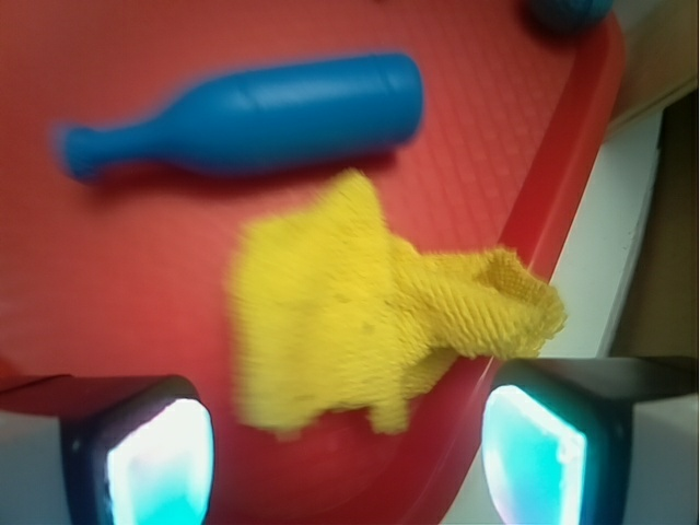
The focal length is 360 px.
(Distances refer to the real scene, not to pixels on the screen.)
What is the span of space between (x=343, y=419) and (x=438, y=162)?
4.21 inches

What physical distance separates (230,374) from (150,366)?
0.088 ft

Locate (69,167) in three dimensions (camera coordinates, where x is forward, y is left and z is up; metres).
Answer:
(0.102, 0.079, 0.030)

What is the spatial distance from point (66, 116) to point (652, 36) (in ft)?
0.84

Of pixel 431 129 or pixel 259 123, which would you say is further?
pixel 431 129

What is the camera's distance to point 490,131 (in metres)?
0.15

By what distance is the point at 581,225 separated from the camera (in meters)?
0.16

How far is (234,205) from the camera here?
13.2 cm

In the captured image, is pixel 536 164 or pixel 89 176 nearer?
pixel 89 176

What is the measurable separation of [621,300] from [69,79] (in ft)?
0.82

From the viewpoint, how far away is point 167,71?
136 millimetres

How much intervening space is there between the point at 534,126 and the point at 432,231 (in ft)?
0.24

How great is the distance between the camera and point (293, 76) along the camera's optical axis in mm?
109

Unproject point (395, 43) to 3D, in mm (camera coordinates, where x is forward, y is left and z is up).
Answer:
(156, -28, 100)

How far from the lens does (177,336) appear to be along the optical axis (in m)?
0.12

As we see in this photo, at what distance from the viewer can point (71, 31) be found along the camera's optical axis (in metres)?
0.13

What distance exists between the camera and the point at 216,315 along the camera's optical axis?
126mm

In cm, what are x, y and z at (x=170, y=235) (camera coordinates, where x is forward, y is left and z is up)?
(12.7, 5.8, 1.1)

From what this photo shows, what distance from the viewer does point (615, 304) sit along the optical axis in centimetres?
15.5
